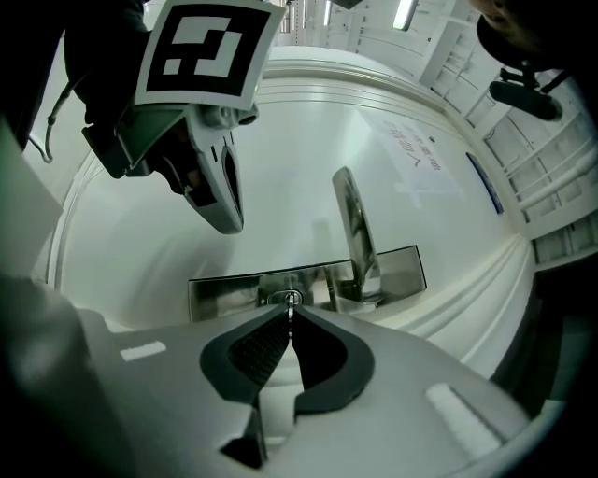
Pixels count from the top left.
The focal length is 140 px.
**Please give distance of pixel (x=312, y=161) from the keyhole near (x=284, y=299).**
8.4 inches.

**Tell me which of the keyhole near (x=284, y=299) and pixel (x=407, y=259) sits nearer to the lens.**
The keyhole near (x=284, y=299).

**depth from camera for pixel (x=312, y=161)**
8.7 inches.

**How far into the scene is pixel (x=297, y=139), counting from the camera?**
9.5 inches.

**What's the distance between pixel (x=297, y=139) and pixel (x=329, y=208)?**
6.3 inches.

**Compute the norm of the vector from pixel (x=407, y=259) to pixel (x=328, y=247).**
4.8 inches.

